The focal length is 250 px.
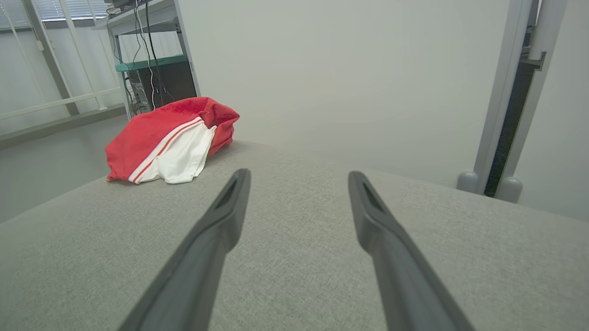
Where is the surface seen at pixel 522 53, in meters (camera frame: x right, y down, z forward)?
(0.442, -0.218, 0.462)

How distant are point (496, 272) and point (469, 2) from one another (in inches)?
20.75

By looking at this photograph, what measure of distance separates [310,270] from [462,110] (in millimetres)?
539

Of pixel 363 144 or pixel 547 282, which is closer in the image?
pixel 547 282

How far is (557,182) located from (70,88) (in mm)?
3561

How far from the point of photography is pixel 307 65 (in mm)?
743

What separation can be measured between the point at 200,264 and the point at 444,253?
0.710 feet

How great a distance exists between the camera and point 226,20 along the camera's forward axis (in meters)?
0.869

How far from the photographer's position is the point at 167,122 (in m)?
0.471

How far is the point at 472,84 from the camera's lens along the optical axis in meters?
0.515

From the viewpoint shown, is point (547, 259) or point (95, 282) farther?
point (95, 282)

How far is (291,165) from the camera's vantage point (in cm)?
42.1

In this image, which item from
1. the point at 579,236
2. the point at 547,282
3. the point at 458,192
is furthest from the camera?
the point at 458,192

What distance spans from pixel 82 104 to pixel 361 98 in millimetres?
3220

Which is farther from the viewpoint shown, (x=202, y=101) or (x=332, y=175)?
(x=202, y=101)

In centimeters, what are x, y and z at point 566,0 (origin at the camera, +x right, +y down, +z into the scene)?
(46.3, -28.4, 39.2)

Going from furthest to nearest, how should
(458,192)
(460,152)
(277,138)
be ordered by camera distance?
(277,138) → (460,152) → (458,192)

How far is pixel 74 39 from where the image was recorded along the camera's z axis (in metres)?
2.474

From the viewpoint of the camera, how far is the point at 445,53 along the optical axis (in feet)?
1.731

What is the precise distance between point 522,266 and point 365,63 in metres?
0.570

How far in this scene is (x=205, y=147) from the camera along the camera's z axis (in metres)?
0.435

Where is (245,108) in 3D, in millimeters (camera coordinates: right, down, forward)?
(-186, -217, 976)

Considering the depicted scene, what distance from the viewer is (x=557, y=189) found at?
47.9 cm
